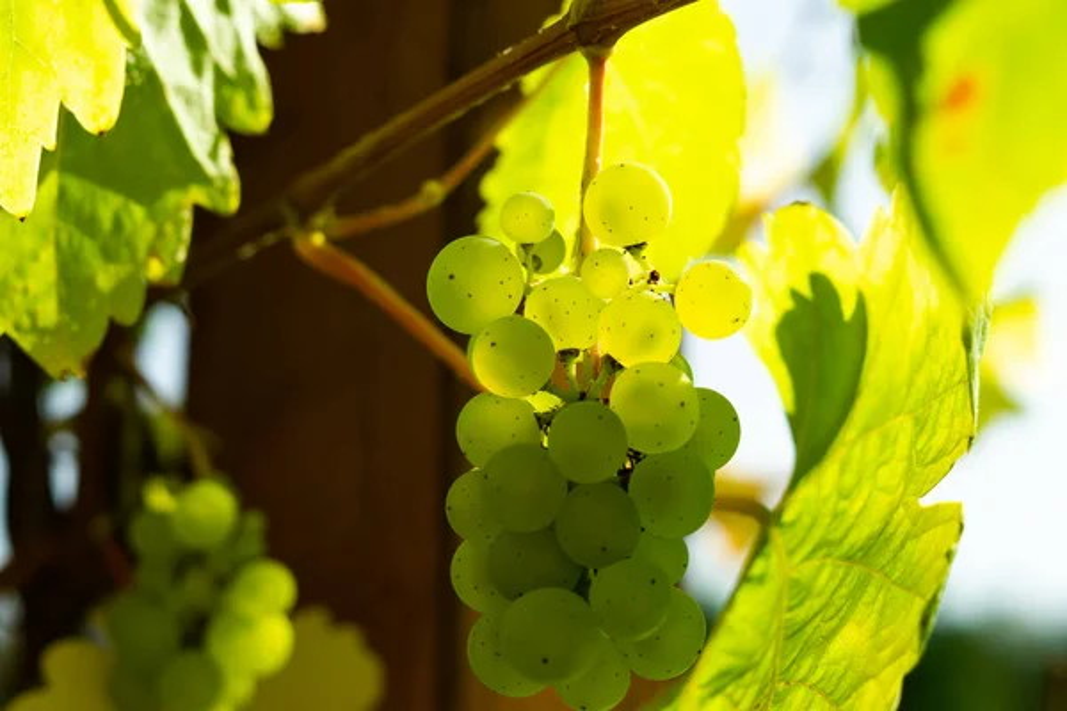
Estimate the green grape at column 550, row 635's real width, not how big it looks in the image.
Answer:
13 millimetres.
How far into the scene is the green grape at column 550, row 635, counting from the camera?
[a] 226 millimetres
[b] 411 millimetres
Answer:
a
